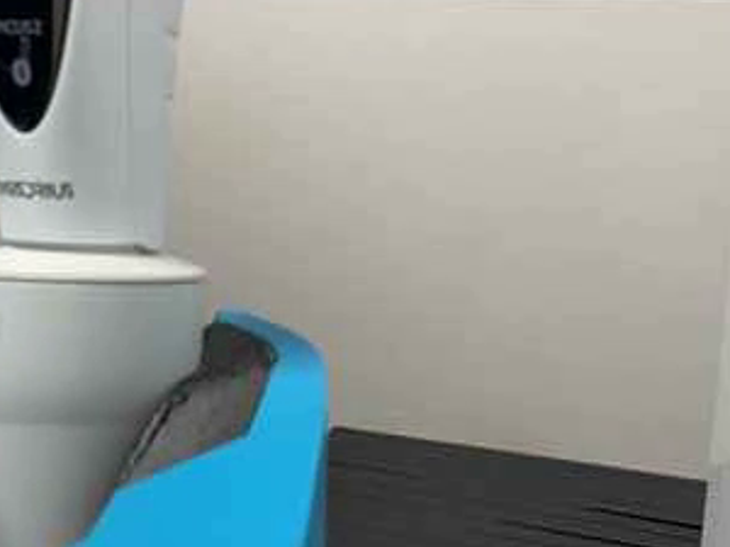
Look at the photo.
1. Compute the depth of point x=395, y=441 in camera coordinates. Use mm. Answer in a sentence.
From the lens, point x=395, y=441 is about 755 millimeters away.
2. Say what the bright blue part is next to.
A pale grey rounded device
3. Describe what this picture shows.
A pale grey device with a dark rounded panel and a bright blue part beside it stands on the left, in front of a plain beige surface with a dark streaked surface below.
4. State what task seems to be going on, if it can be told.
No clear task can be made out from this view.
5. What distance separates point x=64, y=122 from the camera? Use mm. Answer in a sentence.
Point x=64, y=122 lies at roughly 110 millimeters from the camera.
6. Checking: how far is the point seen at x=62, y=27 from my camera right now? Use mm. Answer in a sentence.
The distance from the camera to the point seen at x=62, y=27 comes out to 109 millimeters.
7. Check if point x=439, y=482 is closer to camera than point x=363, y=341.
yep
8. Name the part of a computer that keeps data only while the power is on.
RAM
